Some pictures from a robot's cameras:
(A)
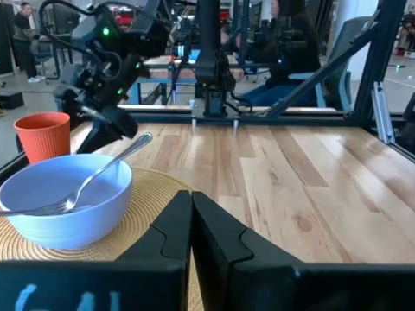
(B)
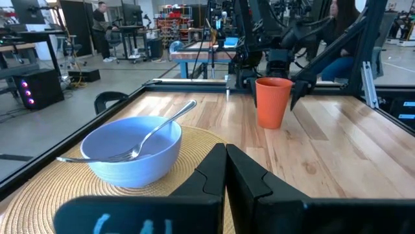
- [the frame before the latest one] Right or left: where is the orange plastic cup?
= left
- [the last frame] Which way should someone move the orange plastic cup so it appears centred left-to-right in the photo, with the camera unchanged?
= left
